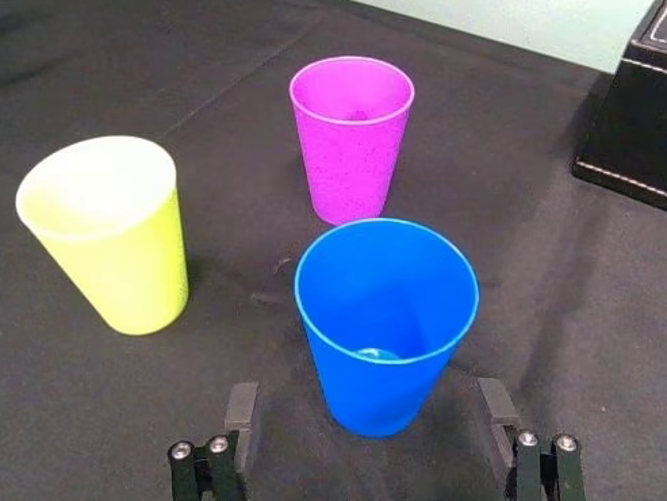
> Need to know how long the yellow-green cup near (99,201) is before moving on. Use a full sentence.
Based on the photo, the length of the yellow-green cup near (99,201) is estimated at 0.091 m.
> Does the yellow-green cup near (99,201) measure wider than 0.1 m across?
no
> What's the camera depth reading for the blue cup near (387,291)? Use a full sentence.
The range from the camera to the blue cup near (387,291) is 0.234 m.
